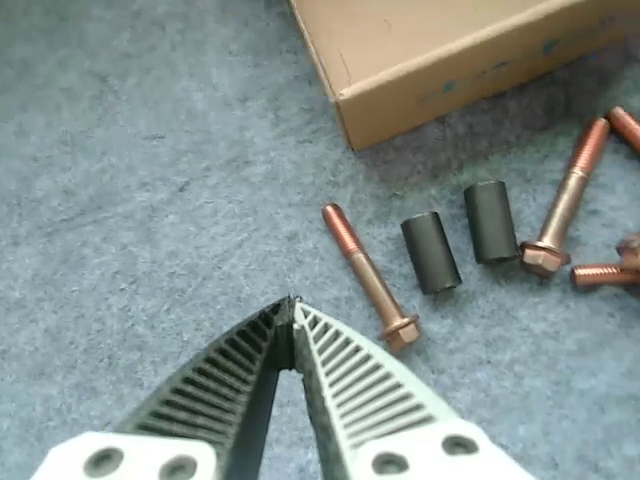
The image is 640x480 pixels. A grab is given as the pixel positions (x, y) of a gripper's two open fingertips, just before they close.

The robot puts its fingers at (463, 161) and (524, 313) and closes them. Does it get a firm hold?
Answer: Yes

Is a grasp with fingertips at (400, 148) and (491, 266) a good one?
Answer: No

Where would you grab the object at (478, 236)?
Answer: [[465, 175], [541, 299]]

